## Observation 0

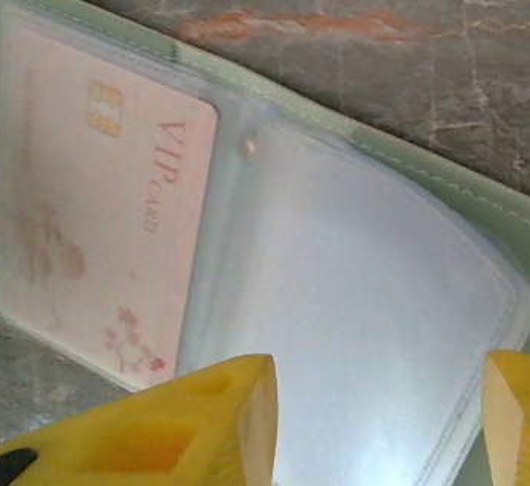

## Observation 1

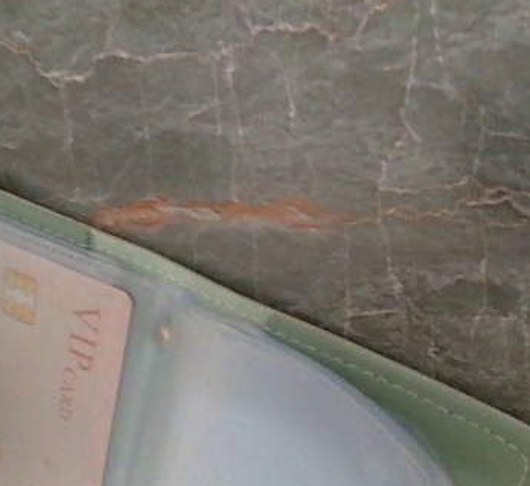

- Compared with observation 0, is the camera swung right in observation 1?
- Yes.
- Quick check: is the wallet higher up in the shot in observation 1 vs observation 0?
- No.
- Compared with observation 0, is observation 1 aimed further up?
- Yes.
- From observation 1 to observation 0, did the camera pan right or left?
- Left.
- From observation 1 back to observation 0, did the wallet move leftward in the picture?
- No.
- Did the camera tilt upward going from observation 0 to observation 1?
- Yes.
